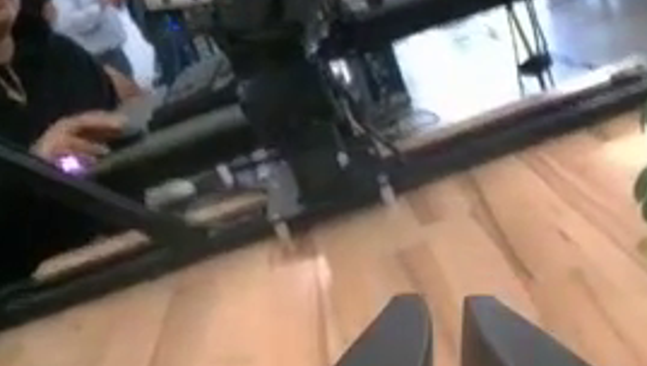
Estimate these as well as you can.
Prompt: hey which is further back, the point at (205, 15) or the point at (265, 124)
Response: point at (265, 124)

Prompt: Along the viewing direction, how far away is the point at (121, 174)? Use cm.
Response: 107.6

Prompt: How far is the point at (1, 343) from where the picture was taken? Use cm.
Response: 75.5

Prompt: Give me the depth of the point at (313, 355). Use cm.
Response: 52.2

Prompt: does the point at (580, 164) sit further than 40 cm away from the lens
Write 1 for yes and 0 for no.
Response: 1

Prompt: What's the depth of the point at (446, 176) in this frame? Use cm.
Response: 75.8

